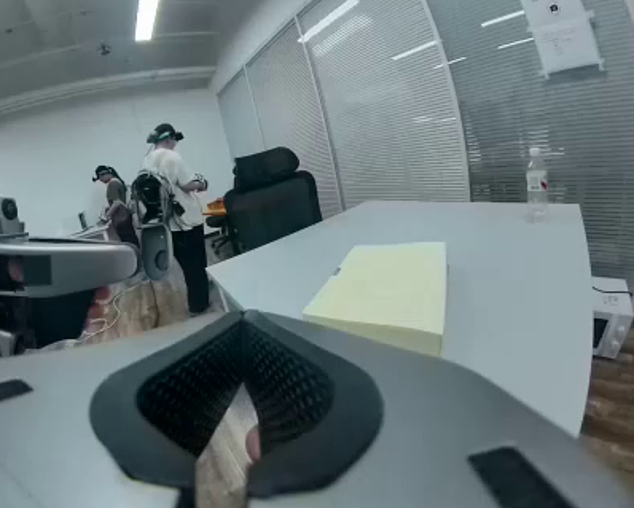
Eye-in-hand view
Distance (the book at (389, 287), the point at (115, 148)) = 374cm
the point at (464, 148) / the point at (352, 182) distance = 92cm
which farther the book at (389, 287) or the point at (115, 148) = the point at (115, 148)
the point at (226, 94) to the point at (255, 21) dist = 125cm
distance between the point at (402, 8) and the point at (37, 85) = 431cm
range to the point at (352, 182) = 201cm
